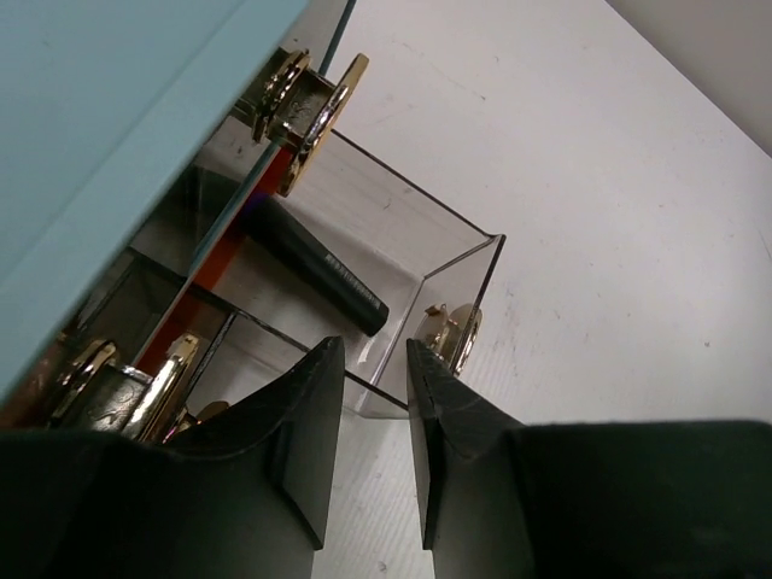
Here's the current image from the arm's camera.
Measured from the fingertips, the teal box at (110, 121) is 99 millimetres away.
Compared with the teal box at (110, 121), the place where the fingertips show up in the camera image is lower.
